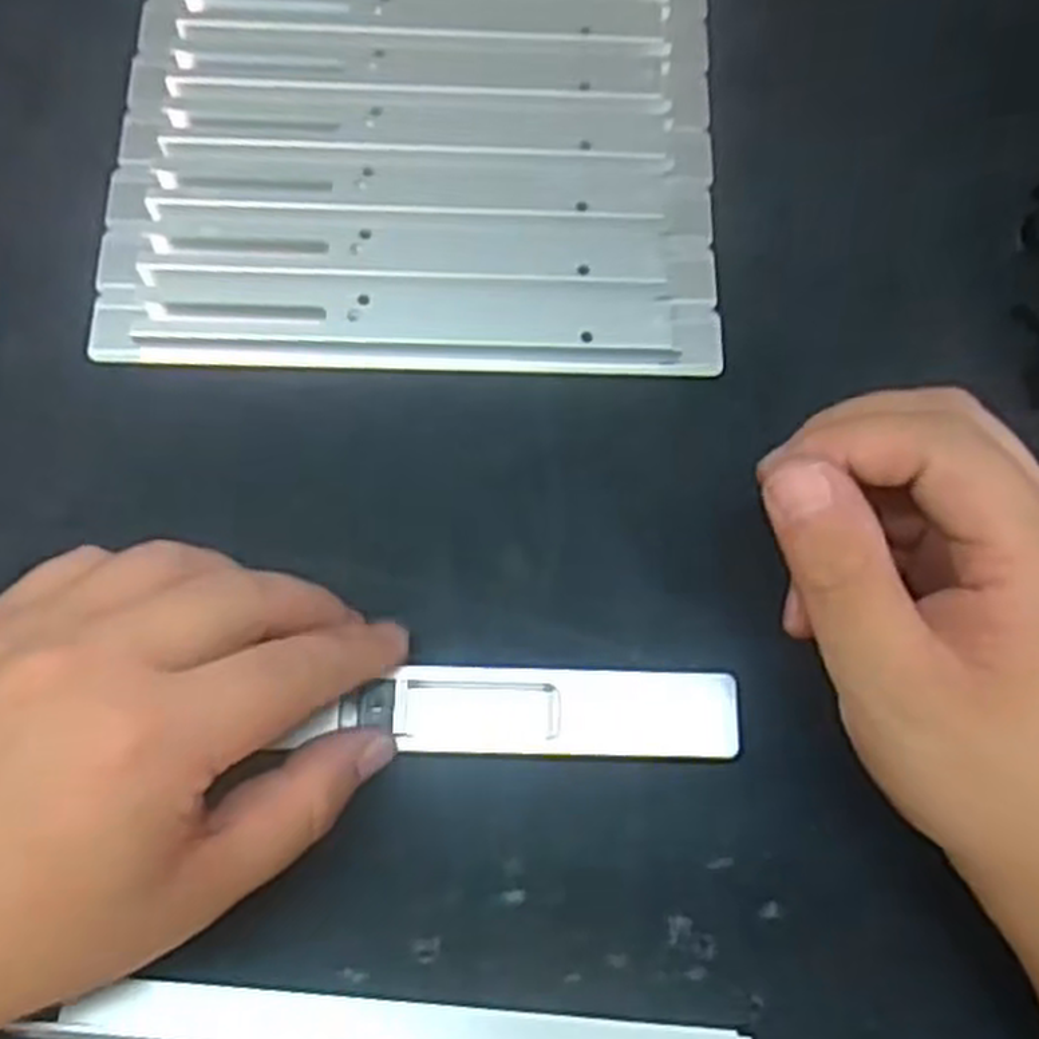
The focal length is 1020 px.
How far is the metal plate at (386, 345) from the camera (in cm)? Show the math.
Opposite edges: (91, 321), (721, 333)
True size ≈ 21.8 cm
Apparent size = sqrt((721 - 91)^2 + (333 - 321)^2) = 630 px
Distance = focal length * true size / apparent size = 1020 * 21.8 / 630 = 35.3 cm
